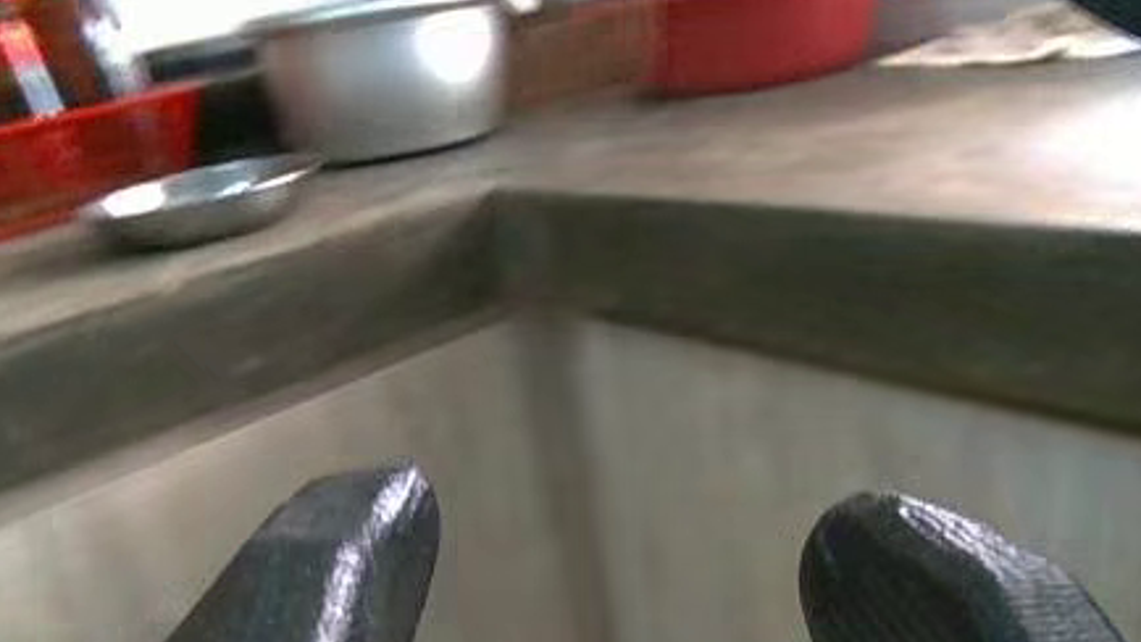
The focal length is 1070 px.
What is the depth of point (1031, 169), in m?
0.509
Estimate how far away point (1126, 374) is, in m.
0.420
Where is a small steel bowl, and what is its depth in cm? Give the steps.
Location: (206, 203)
Endpoints: (95, 229), (301, 183)
Span in the image = sqrt((301 - 95)^2 + (229 - 183)^2) = 211 px
True span: about 13.9 cm
Distance = focal length * true span / span in the image = 1070 * 13.9 / 211 = 70.5 cm
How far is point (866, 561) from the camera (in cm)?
9.1
